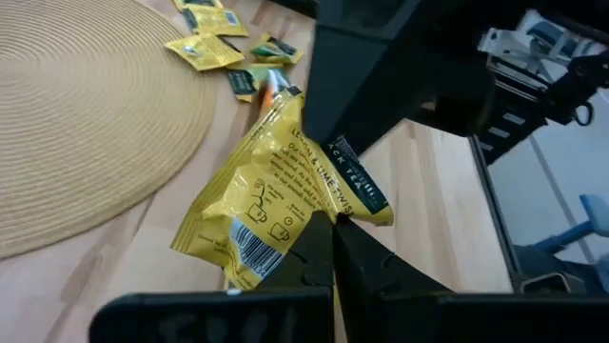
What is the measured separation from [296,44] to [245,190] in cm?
40.6

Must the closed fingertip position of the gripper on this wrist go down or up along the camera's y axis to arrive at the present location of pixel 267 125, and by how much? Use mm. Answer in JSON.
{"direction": "up", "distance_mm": 36}

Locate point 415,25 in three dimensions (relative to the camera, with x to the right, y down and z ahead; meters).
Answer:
(0.032, -0.044, 0.091)

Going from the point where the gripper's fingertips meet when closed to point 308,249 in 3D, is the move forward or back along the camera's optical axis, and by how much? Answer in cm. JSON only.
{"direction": "back", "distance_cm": 3.2}

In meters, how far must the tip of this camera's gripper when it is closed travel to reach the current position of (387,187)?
0.252

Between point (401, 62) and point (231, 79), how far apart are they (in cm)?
29.4

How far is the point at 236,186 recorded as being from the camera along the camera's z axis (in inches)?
4.27

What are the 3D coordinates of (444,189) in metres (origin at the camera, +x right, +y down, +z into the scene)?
(0.170, 0.018, 0.380)

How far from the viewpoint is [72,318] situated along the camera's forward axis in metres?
0.188

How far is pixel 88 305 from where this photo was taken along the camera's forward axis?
0.194 metres

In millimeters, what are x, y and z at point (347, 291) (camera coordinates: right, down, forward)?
(11, 31, 82)

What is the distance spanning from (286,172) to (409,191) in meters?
0.282

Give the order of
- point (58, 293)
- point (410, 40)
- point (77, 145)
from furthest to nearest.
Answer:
point (77, 145)
point (58, 293)
point (410, 40)

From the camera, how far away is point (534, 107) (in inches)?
23.53

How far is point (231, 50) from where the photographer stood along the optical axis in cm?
38.1

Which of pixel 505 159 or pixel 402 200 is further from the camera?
pixel 505 159

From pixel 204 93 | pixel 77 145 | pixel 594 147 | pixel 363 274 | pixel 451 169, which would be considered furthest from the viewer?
pixel 594 147

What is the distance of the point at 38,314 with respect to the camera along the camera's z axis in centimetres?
18.3

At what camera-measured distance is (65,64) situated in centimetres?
29.5

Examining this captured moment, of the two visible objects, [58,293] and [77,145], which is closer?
[58,293]

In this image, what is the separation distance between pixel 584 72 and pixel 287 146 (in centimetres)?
69.1

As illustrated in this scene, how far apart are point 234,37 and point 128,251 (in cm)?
31.0

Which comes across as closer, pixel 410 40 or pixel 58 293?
pixel 410 40

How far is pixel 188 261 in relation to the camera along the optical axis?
0.230 metres

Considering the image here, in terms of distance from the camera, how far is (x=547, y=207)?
1886 millimetres

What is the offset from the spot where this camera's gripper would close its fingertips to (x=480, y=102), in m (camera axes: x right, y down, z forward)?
(0.077, -0.055, 0.045)

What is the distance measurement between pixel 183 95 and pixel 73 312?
21.5 centimetres
